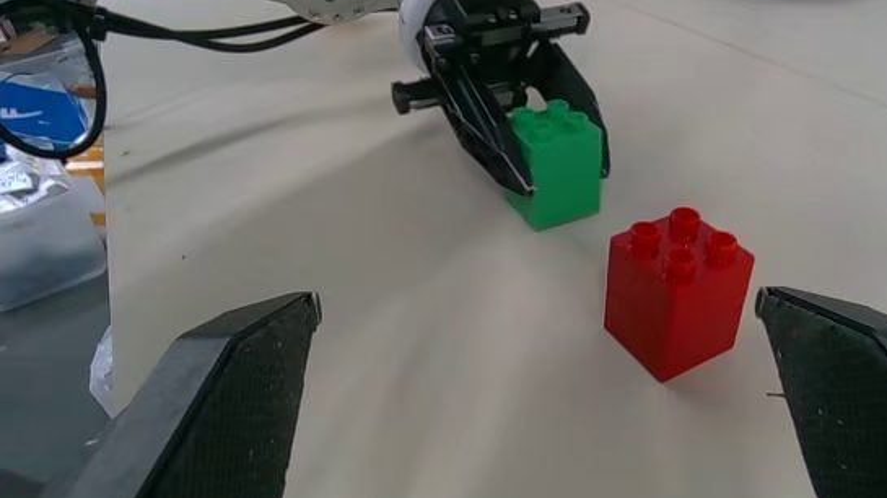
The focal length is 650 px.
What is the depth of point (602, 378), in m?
0.201
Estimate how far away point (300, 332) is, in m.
0.093
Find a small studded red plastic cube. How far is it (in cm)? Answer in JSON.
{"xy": [677, 272], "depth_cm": 17.8}
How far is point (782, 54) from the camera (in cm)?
42.6
